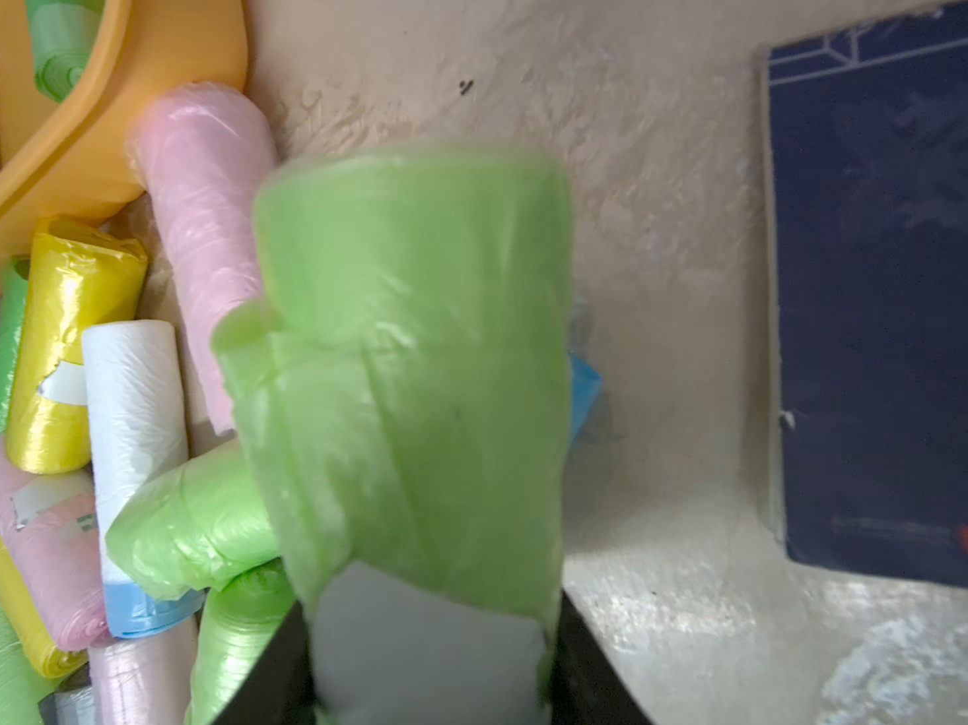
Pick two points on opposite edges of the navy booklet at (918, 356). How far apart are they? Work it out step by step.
Actual size ≈ 13.4 cm
Opposite edges: (918, 12), (918, 578)
Size in pixels = 578 - 12 = 566 px
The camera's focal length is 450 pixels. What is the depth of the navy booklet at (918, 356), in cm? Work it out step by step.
Distance from the camera = focal length * actual size / size in pixels = 450 * 13.4 / 566 = 10.7 cm
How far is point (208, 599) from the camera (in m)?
0.193
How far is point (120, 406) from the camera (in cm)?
22.6
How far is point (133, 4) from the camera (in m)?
0.156
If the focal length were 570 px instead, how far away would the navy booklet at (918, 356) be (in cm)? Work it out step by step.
Distance from the camera = focal length * actual size / size in pixels = 570 * 13.4 / 566 = 13.5 cm
